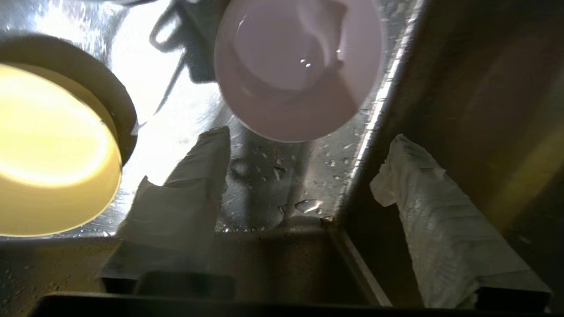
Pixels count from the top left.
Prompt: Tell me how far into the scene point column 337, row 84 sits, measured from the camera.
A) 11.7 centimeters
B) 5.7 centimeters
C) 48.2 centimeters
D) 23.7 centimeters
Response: D

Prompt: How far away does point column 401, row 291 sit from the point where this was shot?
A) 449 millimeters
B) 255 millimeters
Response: B

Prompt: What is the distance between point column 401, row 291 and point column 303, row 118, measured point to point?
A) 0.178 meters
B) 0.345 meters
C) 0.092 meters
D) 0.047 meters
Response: A

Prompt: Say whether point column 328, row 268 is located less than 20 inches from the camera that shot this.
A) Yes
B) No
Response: A

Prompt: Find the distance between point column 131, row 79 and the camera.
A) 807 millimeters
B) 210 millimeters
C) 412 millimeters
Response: B

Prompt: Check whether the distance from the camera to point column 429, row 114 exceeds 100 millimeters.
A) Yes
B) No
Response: A

